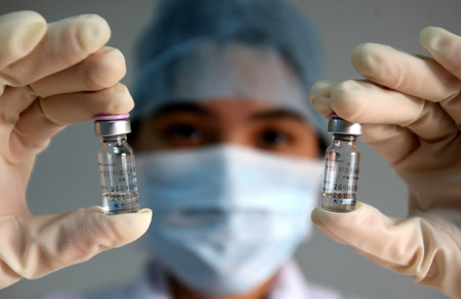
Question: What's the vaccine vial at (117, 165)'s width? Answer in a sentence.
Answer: Measured across, the vaccine vial at (117, 165) comes to 1.3 cm.

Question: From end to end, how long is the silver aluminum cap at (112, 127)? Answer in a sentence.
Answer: Tip to tip, the silver aluminum cap at (112, 127) measures about 1.3 cm.

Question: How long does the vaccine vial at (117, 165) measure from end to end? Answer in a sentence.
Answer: In real life, the vaccine vial at (117, 165) is about 3.8 cm long.

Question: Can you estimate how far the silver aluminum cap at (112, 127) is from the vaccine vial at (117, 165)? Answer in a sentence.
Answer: The vaccine vial at (117, 165) and the silver aluminum cap at (112, 127) are 2.0 cm apart.

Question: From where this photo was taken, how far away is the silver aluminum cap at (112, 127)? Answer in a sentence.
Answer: From the lens, the silver aluminum cap at (112, 127) is about 24.1 cm away.

